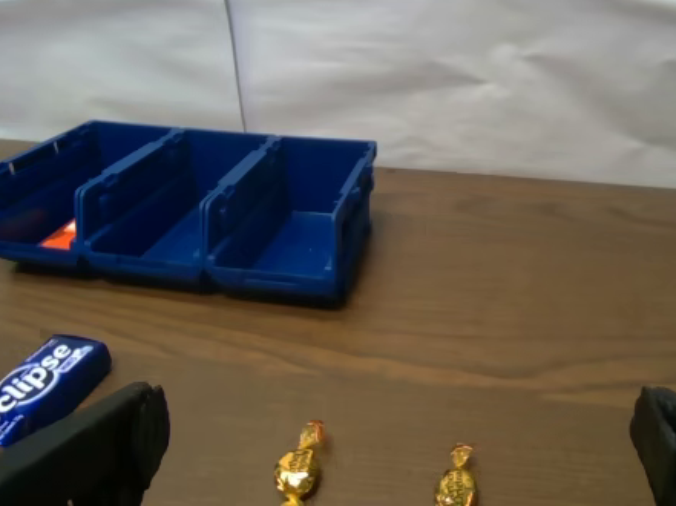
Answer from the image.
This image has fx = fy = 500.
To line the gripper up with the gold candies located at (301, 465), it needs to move 2 inches to the left.
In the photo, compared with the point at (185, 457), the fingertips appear higher.
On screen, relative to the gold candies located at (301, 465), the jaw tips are higher.
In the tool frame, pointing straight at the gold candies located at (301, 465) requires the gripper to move down.
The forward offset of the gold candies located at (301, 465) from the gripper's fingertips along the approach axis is 4 inches.
